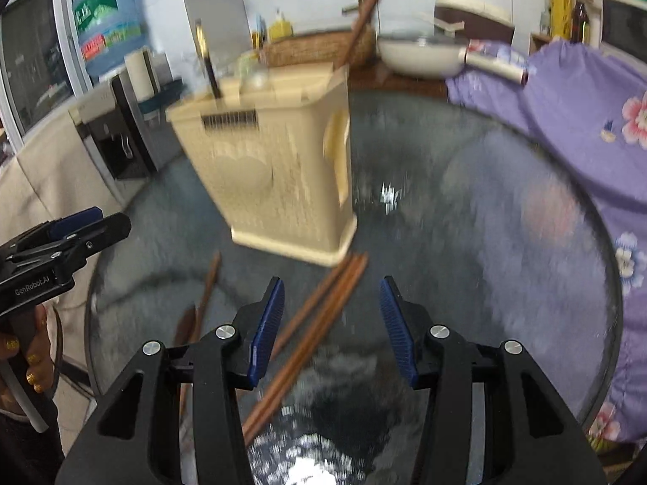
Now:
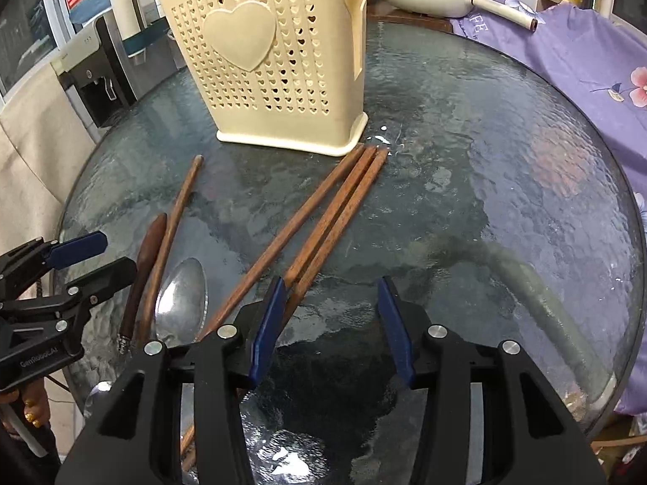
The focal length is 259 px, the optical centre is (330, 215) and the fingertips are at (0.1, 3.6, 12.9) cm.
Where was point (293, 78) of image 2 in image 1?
[288, 207]
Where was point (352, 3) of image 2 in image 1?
[334, 144]
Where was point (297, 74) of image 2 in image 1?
[291, 204]
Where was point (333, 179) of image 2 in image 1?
[325, 287]
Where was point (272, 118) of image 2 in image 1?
[275, 231]
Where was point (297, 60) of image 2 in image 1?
[290, 194]
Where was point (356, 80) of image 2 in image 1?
[342, 205]
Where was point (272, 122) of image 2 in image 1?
[275, 233]
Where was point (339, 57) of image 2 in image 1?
[324, 193]
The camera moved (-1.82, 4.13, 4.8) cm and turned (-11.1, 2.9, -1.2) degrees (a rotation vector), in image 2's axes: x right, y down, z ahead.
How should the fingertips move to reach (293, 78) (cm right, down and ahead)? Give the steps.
In image 1: (288, 207)
Lens distortion: too large to triangulate
Estimated depth ≈ 14.9 cm
Right of the camera ≈ -2.4 cm
Down from the camera ≈ -8.8 cm
From the fingertips = (right, down, depth) - fingertips = (-2.4, -8.8, 14.9) - (0.1, 3.6, 12.9) = (-2.5, -12.4, 2.0) cm
Between the fingers? no
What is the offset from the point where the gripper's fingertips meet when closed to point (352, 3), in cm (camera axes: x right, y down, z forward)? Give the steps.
In image 1: (334, 144)
Lens distortion: too large to triangulate
Estimated depth ≈ 11.3 cm
Right of the camera ≈ 1.3 cm
Down from the camera ≈ -12.4 cm
From the fingertips = (right, down, depth) - fingertips = (1.3, -12.4, 11.3) - (0.1, 3.6, 12.9) = (1.2, -16.0, -1.6) cm
Between the fingers? no
